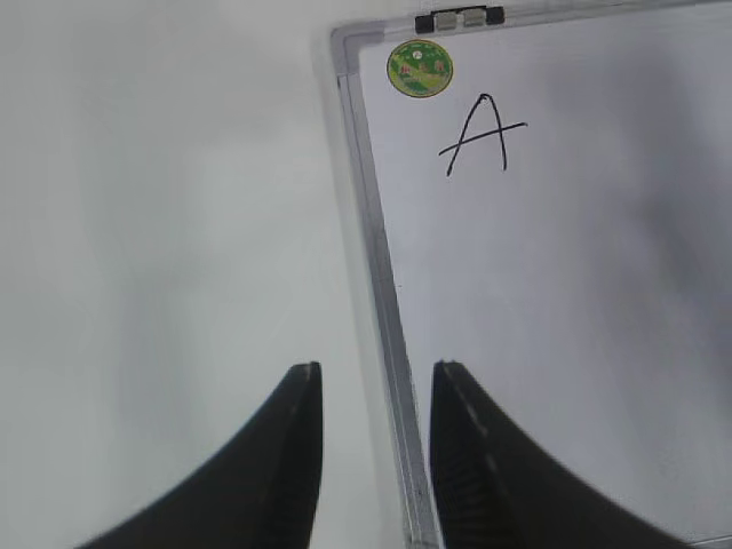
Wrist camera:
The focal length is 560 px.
### Checking: how far is the surface at 402,235 from my camera right now? Tell me briefly.
0.425 meters.

### Checking: how far is the surface at 527,356 from my camera right now? Tell me briefly.
0.403 meters.

### Checking: how far is the surface at 309,112 from my camera right now? Tell me briefly.
0.454 meters.

### Checking: how far is the surface at 514,384 from my camera right now? Tell me briefly.
0.398 meters.

### Checking: how far is the surface at 246,245 from my camera right now? Tell me briefly.
0.425 meters.

